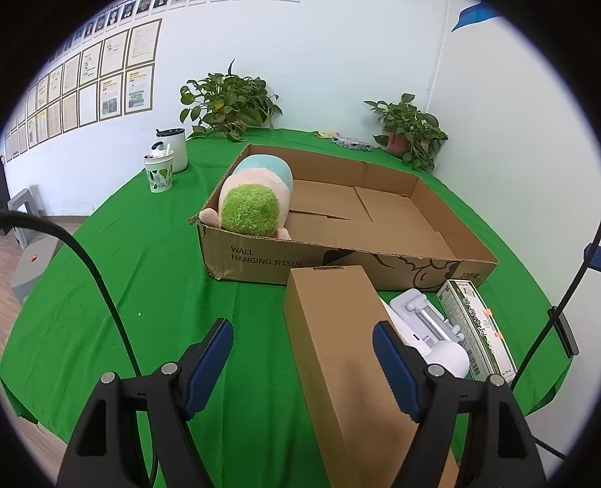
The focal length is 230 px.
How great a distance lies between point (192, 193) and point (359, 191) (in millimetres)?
389

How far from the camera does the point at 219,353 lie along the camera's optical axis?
9.4 centimetres

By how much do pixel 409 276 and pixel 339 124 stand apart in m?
1.19

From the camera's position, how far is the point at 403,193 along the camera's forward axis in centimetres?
58.1

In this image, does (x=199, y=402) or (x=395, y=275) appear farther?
(x=395, y=275)

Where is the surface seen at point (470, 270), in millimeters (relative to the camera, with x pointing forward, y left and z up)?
(290, -262, -17)

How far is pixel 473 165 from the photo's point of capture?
0.75 m

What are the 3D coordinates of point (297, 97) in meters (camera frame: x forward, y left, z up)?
(1.047, 0.030, 0.898)

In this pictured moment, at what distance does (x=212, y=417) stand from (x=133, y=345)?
111mm

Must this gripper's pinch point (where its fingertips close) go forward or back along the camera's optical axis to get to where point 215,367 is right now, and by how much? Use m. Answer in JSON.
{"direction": "back", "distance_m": 0.041}

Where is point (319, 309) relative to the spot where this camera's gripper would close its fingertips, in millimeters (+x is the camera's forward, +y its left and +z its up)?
(58, -14, -8)

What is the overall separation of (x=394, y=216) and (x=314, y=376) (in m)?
0.42

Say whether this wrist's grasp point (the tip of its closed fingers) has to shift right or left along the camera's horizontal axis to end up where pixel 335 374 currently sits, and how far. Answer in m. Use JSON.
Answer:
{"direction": "right", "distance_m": 0.024}

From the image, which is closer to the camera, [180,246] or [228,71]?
[180,246]

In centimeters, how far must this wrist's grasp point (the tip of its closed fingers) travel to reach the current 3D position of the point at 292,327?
9.2

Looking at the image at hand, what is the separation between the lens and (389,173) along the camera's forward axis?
0.54 m

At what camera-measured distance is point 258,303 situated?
0.26 m

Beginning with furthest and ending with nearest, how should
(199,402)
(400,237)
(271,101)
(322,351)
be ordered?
(271,101), (400,237), (322,351), (199,402)

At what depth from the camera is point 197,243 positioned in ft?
1.03

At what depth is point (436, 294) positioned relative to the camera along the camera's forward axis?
0.32m

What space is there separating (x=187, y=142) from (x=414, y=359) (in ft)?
3.23

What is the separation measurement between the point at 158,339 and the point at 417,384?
23.1cm

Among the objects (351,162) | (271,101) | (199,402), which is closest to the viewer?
(199,402)

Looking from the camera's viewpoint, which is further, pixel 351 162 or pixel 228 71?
pixel 228 71

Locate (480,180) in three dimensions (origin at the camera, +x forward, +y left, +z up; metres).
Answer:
(0.720, -0.757, 0.333)

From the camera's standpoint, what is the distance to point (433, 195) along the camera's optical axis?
0.49m

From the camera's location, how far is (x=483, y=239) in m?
0.55
